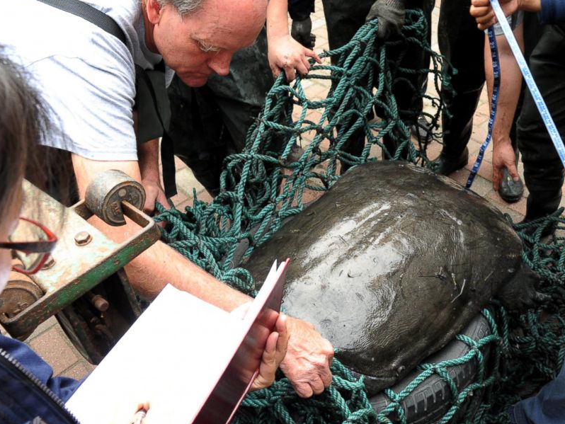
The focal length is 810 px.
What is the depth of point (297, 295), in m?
1.796
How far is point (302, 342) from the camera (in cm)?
161.7
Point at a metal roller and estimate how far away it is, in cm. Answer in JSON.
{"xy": [13, 302], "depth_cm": 138.1}
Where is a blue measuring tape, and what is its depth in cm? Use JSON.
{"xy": [532, 92], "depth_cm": 189.9}
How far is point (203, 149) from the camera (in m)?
2.796
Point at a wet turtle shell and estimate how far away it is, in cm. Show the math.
Pixel: (395, 265)
Edges: (255, 278), (520, 255)
Apparent size = √((520 - 255)² + (278 - 255)²) = 266 px
Actual size ≈ 61.5 cm
Depth = focal length × actual size / apparent size = 810 × 61.5 / 266 = 187.3 cm
